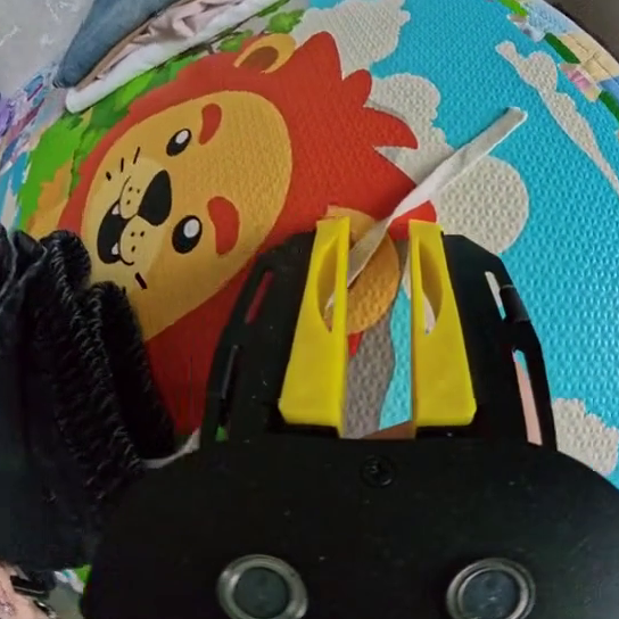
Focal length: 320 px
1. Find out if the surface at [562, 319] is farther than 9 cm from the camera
yep
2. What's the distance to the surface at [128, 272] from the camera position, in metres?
It's about 0.256 m away.
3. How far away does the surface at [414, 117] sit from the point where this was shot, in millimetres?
The surface at [414, 117] sits about 184 mm away.
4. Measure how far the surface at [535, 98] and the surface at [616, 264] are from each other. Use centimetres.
I'd say 13.4 cm.
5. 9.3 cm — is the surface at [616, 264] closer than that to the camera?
nope
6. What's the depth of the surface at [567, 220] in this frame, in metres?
It's about 0.146 m away.
